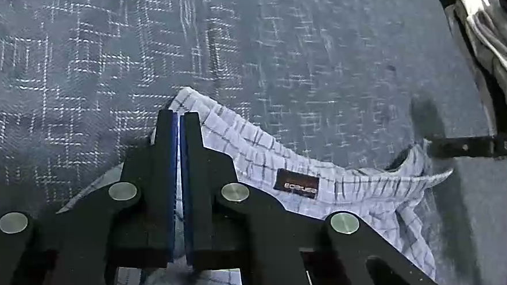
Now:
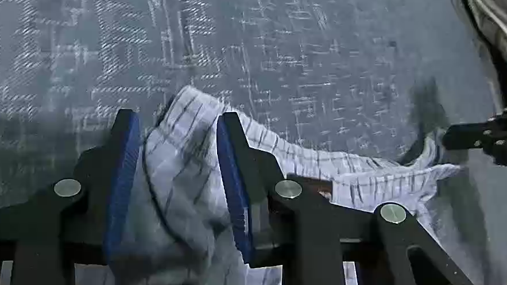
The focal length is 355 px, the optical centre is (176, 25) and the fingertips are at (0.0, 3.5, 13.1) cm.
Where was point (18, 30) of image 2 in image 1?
[70, 38]
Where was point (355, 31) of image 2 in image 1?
[357, 54]
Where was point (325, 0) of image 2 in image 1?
[331, 26]
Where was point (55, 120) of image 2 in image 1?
[100, 121]
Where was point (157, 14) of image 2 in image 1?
[188, 32]
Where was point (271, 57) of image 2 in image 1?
[283, 75]
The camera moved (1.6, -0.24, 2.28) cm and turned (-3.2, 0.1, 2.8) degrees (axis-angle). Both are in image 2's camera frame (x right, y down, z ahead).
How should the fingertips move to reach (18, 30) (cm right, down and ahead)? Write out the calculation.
Match in image 1: (70, 38)
Lens distortion: too large to triangulate
Depth by eye ≈ 13.7 cm
Right of the camera ≈ -6.5 cm
Down from the camera ≈ 0.2 cm
From the fingertips = (right, down, depth) - fingertips = (-6.5, 0.2, 13.7) - (0.0, 3.5, 13.1) = (-6.5, -3.3, 0.6) cm
Between the fingers? no
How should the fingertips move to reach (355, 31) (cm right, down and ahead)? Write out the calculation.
Match in image 1: (357, 54)
Lens distortion: too large to triangulate
Depth by eye ≈ 27.2 cm
Right of the camera ≈ 15.1 cm
Down from the camera ≈ 0.5 cm
From the fingertips = (right, down, depth) - fingertips = (15.1, 0.5, 27.2) - (0.0, 3.5, 13.1) = (15.1, -3.0, 14.1) cm
Between the fingers? no
